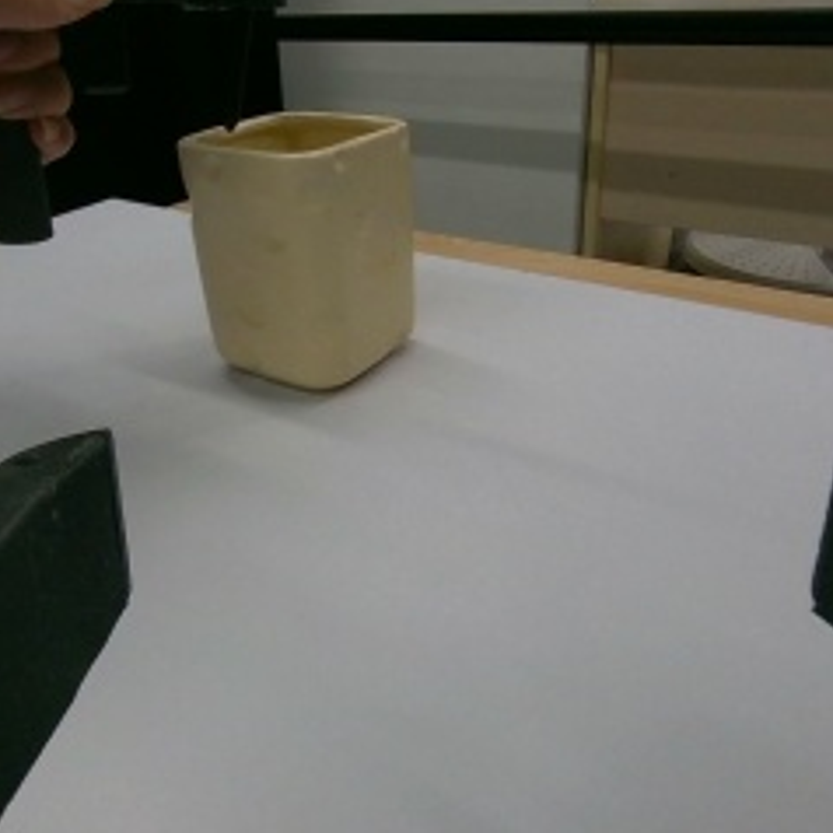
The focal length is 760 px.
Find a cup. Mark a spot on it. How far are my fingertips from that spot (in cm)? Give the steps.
Where the fingertips would meet: pixel (461, 456), depth ≈ 11.2 cm
Cup: pixel (295, 176), depth ≈ 29.6 cm
Forward = object depth - fingertip depth = 29.6 - 11.2 = 18.4 cm
Right of the fingertips ≈ -5.0 cm
Down from the fingertips ≈ -9.8 cm
Total distance = √(forward² + right² + down²) = √(18.4² + (-5.0)² + (-9.8)²) = 21.4 cm
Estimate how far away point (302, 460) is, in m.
0.307
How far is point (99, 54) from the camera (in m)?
0.272
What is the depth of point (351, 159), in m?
0.306
